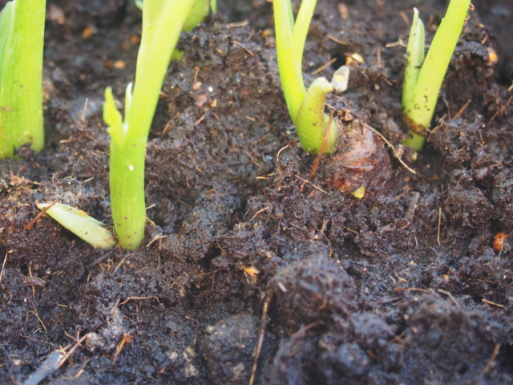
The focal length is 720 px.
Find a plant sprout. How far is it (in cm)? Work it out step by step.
Position in the image: (80, 224)
Endpoints: (38, 203), (115, 244)
Apparent size = √((115 − 38)² + (244 − 203)²) = 87 px
True size ≈ 2.9 cm
Depth = focal length × true size / apparent size = 720 × 2.9 / 87 = 24.0 cm
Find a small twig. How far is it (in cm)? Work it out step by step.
Position in the image: (321, 147)
Endpoints: (311, 180), (333, 111)
Apparent size = √((333 − 311)² + (180 − 111)²) = 72 px
True size ≈ 2.4 cm
Depth = focal length × true size / apparent size = 720 × 2.4 / 72 = 24.0 cm
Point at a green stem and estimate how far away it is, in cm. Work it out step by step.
Position in the image: (413, 58)
Endpoints: (404, 109), (418, 10)
Apparent size = √((418 − 404)² + (109 − 10)²) = 100 px
True size ≈ 3.6 cm
Depth = focal length × true size / apparent size = 720 × 3.6 / 100 = 25.9 cm
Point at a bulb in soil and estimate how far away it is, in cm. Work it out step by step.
Position in the image: (358, 161)
Endpoints: (353, 120), (361, 197)
Apparent size = √((361 − 353)² + (197 − 120)²) = 77 px
True size ≈ 2.7 cm
Depth = focal length × true size / apparent size = 720 × 2.7 / 77 = 25.2 cm
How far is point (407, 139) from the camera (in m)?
0.26
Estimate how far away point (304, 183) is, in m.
0.24
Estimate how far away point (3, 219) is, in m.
0.23
